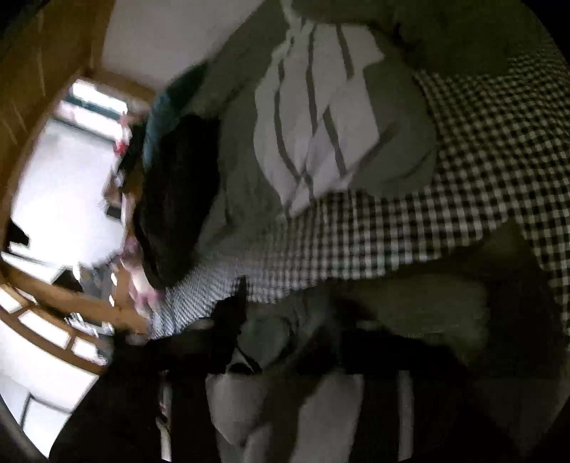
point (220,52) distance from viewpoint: 537 millimetres
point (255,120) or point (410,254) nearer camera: Point (410,254)
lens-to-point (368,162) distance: 206 millimetres
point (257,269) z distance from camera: 358 millimetres
